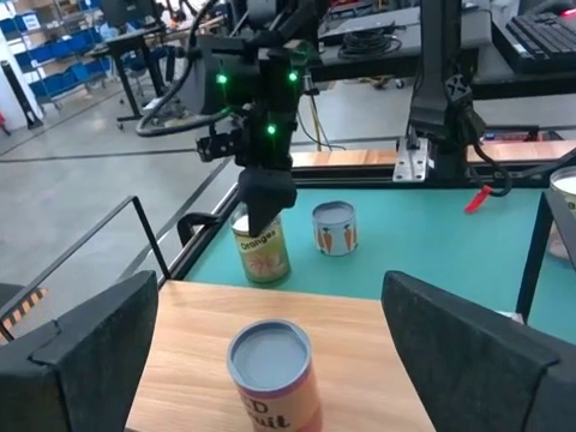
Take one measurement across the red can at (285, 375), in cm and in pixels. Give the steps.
Real span ~ 5.8 cm
Edges: (236, 385), (313, 371)
Apparent span = sqrt((313 - 236)**2 + (385 - 371)**2) = 78 px
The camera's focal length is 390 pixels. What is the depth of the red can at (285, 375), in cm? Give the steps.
Distance from the camera = focal length * real span / apparent span = 390 * 5.8 / 78 = 29.0 cm
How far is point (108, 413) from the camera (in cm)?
7.6
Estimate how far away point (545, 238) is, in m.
0.32
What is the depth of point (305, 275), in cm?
54.6
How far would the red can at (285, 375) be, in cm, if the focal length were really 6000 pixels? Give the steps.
Distance from the camera = focal length * real span / apparent span = 6000 * 5.8 / 78 = 446.2 cm
